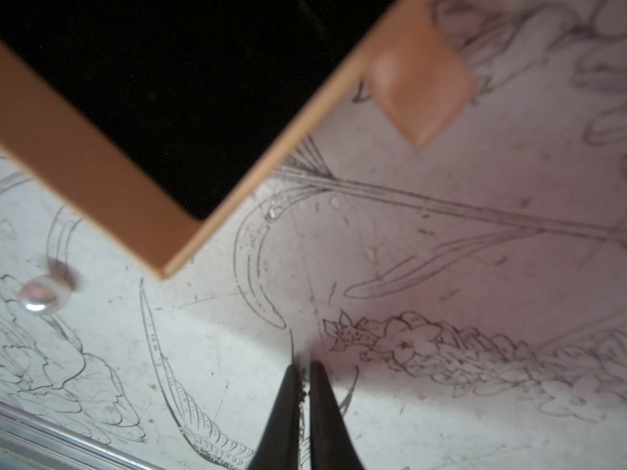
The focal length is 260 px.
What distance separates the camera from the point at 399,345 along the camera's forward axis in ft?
0.276

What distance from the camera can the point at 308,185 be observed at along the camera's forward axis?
0.209 feet

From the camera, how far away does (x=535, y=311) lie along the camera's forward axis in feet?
0.231

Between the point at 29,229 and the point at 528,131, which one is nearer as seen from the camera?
the point at 528,131

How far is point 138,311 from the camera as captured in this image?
9.8 cm

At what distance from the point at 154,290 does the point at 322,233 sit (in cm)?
6.5

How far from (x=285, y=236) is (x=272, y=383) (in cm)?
6.5

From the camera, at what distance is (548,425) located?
3.55 inches

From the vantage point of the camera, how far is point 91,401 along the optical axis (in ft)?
0.471

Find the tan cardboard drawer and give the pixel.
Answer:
(68, 150)

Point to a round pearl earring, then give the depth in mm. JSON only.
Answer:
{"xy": [39, 299], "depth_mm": 88}

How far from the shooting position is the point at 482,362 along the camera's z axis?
0.082m

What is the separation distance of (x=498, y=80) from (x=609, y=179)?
29 millimetres

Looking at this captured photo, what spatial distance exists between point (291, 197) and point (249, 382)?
7.9 cm

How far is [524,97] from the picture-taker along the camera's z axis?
0.049 m

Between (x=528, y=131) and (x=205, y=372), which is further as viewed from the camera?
(x=205, y=372)

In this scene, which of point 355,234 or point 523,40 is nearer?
point 523,40

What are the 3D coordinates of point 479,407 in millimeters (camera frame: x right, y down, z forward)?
(55, 54, 92)

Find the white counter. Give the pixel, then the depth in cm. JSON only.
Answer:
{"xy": [461, 265], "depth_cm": 6.8}

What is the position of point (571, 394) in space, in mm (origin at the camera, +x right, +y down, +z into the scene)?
(76, 44, 82)
